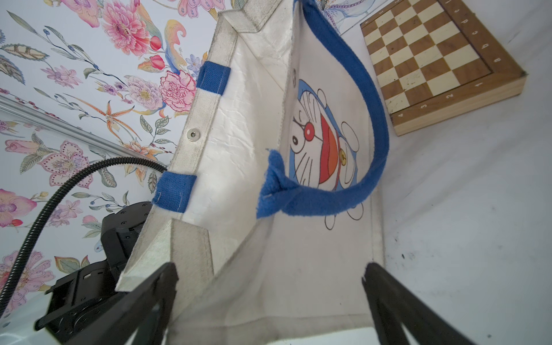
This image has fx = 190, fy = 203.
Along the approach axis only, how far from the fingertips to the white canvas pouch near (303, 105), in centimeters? 11 centimeters
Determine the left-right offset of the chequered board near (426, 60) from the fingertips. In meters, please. right 0.21 meters
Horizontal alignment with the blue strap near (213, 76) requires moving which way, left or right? left
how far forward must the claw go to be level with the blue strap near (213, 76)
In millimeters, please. 214 millimeters
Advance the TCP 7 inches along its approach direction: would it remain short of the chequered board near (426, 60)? yes
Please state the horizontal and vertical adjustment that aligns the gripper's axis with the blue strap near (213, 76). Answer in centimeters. left 8 centimeters, up 7 centimeters
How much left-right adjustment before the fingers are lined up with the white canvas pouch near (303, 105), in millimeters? right 28 millimeters
